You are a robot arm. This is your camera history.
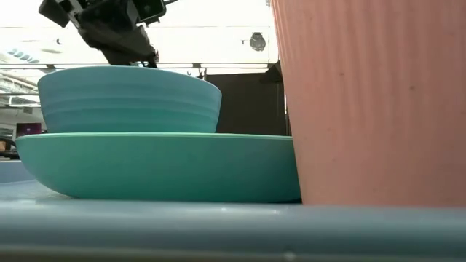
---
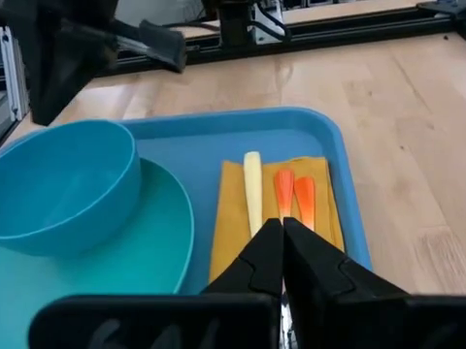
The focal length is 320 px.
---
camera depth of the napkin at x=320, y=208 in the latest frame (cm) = 30
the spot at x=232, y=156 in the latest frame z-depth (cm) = 38
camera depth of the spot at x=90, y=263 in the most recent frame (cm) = 31
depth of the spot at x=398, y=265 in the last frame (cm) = 26
